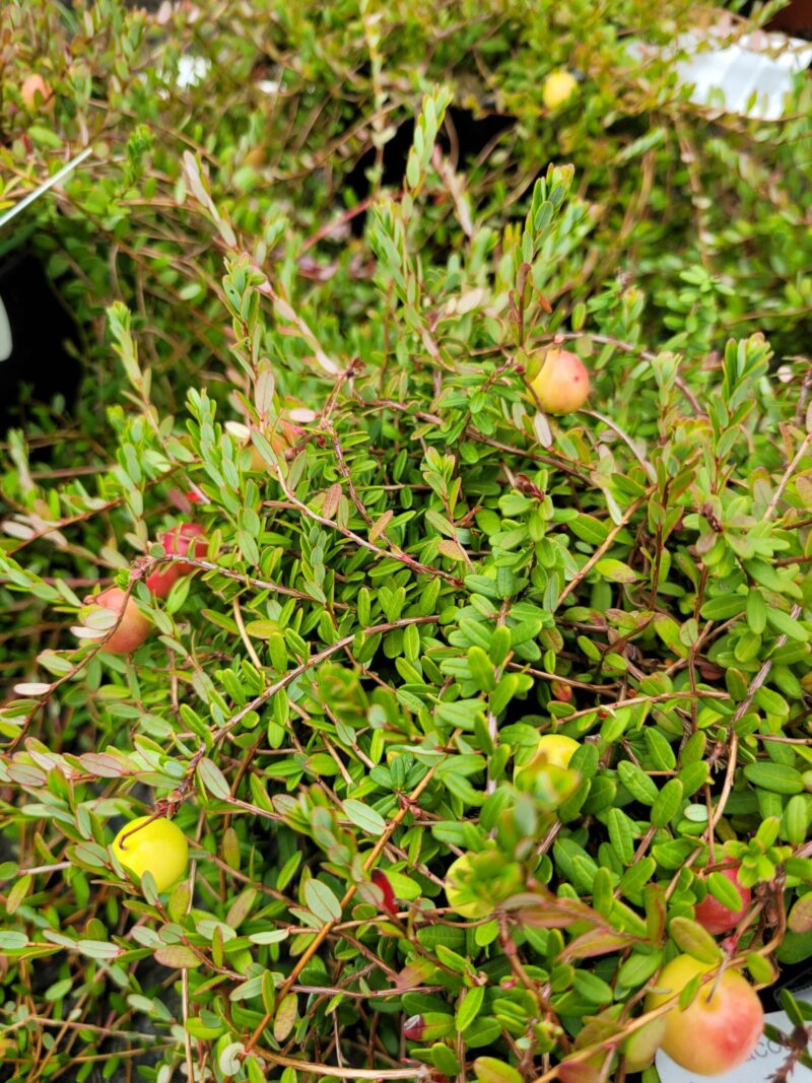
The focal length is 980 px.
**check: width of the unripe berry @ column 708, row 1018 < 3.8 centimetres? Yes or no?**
Yes.

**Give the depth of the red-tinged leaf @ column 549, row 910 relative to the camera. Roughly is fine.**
~11 centimetres.

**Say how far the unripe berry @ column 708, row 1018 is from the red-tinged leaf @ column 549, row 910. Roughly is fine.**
~3 centimetres.

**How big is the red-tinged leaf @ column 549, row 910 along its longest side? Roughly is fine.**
~1 centimetre.

